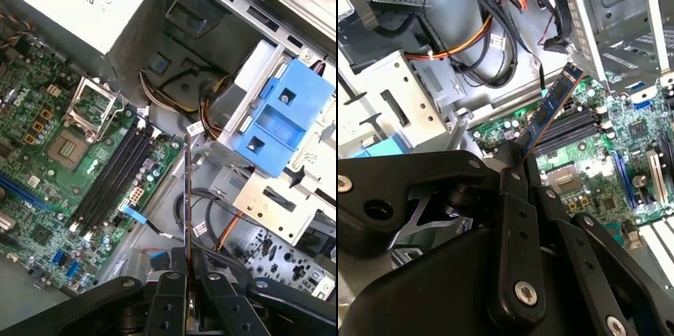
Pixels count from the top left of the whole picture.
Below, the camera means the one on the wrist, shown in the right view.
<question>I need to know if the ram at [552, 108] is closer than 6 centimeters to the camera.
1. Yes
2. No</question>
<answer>2</answer>
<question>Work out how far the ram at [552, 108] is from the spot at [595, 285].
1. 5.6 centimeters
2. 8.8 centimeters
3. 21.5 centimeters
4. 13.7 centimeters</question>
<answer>2</answer>
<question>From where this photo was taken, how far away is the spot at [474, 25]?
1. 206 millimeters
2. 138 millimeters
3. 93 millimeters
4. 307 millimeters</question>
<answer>4</answer>
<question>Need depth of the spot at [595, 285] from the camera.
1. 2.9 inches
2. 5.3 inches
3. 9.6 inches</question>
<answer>1</answer>
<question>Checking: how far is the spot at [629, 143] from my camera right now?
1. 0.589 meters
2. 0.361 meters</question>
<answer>2</answer>
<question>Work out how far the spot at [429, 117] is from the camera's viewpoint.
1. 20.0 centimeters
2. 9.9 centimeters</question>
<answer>1</answer>
